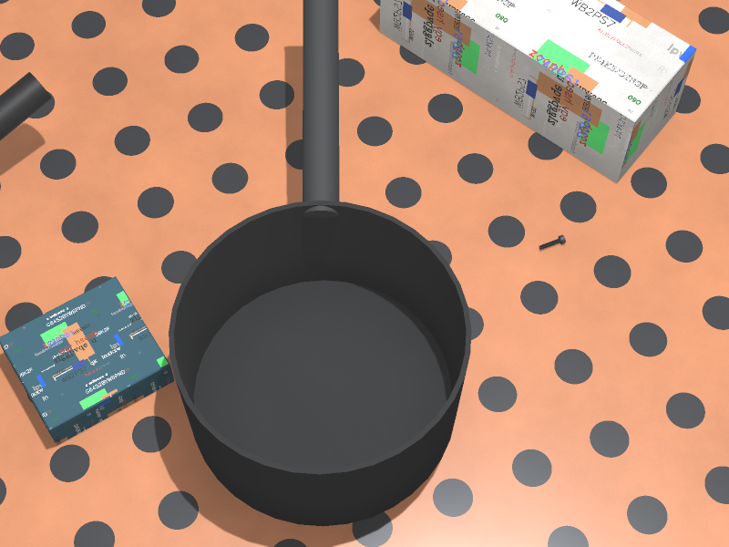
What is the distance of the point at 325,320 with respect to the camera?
0.953 meters

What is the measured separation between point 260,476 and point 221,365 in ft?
0.402

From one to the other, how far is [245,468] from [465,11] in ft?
1.113

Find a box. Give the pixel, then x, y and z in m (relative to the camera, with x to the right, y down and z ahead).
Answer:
(87,360), at (-0.168, 0.053, 0.914)

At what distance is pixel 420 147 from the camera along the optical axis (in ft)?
3.341

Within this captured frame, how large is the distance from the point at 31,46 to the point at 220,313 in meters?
0.260

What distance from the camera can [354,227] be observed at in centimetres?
90.4

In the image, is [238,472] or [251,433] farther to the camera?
[251,433]

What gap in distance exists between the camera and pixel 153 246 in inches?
38.64

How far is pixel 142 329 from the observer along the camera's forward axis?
92.4 centimetres

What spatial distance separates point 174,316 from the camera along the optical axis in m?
0.852

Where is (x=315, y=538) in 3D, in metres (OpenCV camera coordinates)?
(-0.029, 0.156, 0.891)

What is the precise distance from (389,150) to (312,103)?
12.1cm

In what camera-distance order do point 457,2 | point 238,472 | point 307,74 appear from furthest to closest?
point 457,2 > point 307,74 > point 238,472

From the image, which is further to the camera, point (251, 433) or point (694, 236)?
point (694, 236)

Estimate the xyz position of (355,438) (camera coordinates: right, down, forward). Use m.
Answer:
(-0.005, 0.100, 0.916)

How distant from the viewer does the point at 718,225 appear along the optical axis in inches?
39.03

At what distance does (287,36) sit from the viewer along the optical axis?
1060 mm
